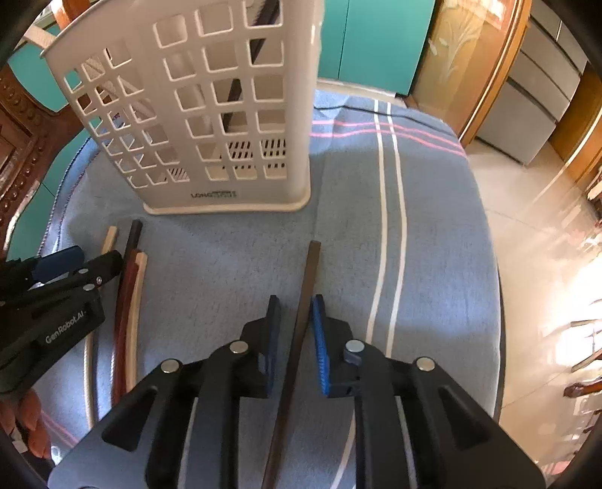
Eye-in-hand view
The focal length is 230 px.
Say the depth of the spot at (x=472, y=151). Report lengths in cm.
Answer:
97.9 centimetres
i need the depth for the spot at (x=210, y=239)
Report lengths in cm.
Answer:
16.2 centimetres
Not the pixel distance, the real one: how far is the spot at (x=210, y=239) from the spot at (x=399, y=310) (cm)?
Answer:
14.2 centimetres
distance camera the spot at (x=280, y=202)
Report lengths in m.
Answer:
0.171 metres
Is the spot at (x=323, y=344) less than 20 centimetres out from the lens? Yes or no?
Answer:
yes
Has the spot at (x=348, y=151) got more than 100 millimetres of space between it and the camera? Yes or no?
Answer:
yes
